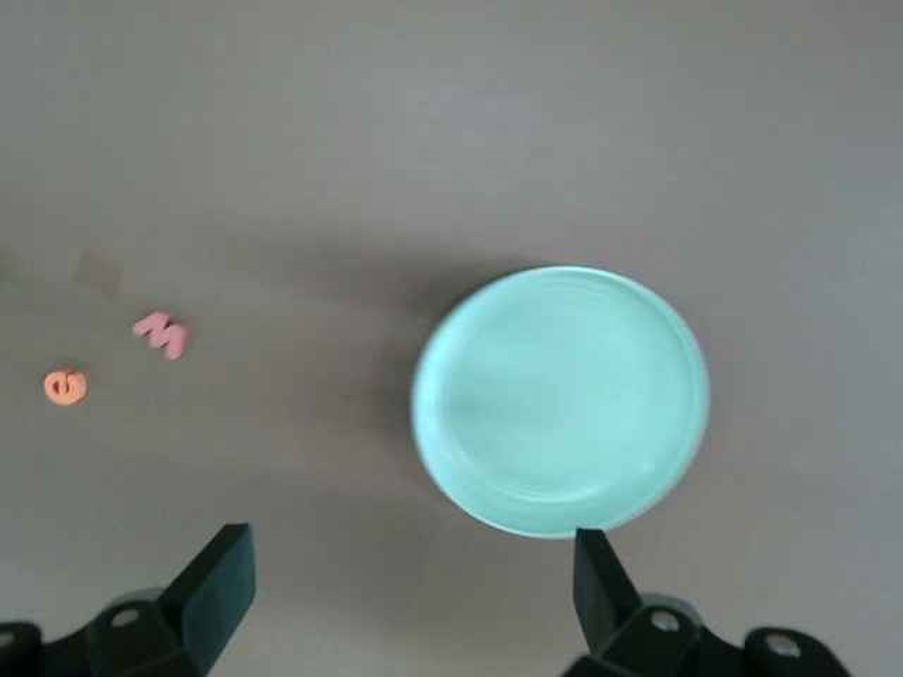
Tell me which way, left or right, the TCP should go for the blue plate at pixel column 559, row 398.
right
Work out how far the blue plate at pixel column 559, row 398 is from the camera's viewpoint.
38.9cm
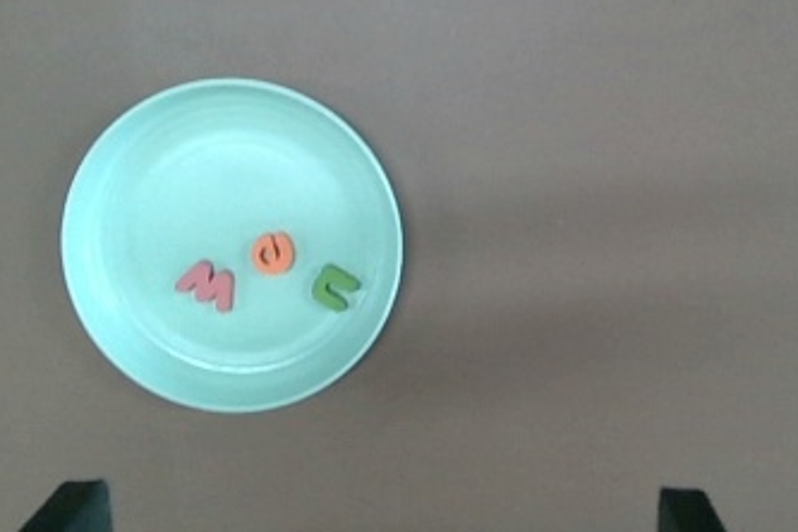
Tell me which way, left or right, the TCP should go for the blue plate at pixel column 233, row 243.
left
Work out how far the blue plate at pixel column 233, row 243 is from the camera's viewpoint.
56.4cm
